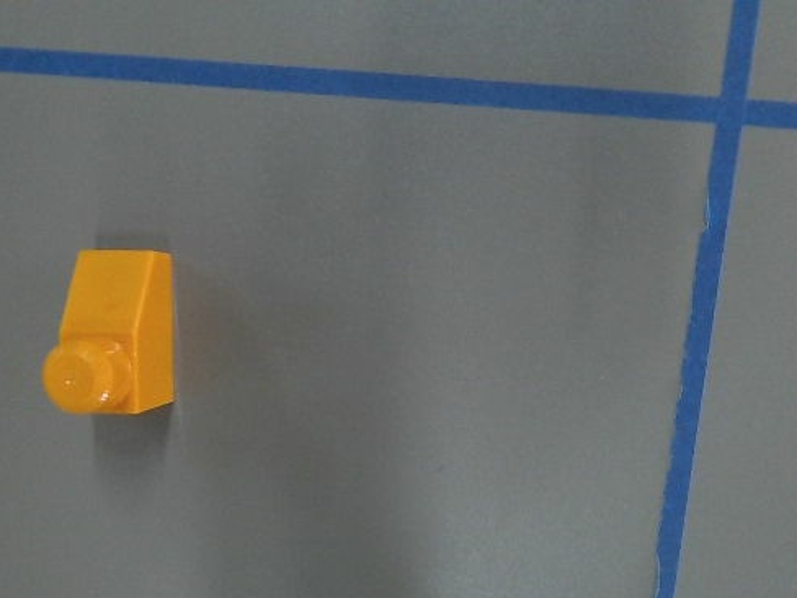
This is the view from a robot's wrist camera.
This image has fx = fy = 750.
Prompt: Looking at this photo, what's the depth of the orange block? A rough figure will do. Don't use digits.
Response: Twenty-eight centimetres

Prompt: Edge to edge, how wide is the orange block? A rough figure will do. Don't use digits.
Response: Four centimetres

